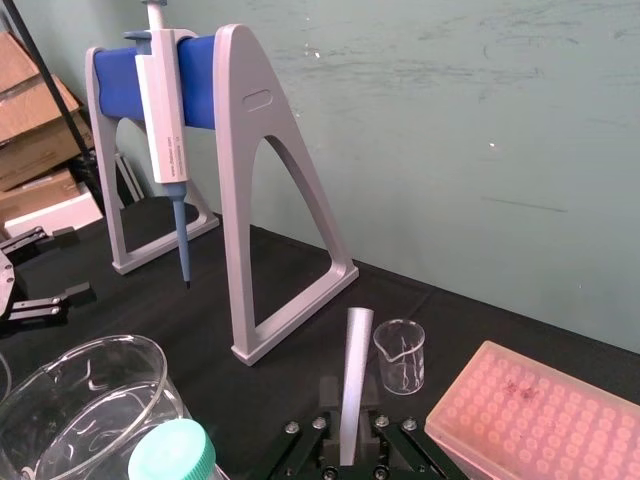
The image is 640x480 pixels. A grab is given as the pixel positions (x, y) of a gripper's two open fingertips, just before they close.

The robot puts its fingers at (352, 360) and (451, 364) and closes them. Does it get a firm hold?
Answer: Yes

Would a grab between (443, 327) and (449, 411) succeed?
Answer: No

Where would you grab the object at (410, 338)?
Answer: [[363, 364], [439, 361]]

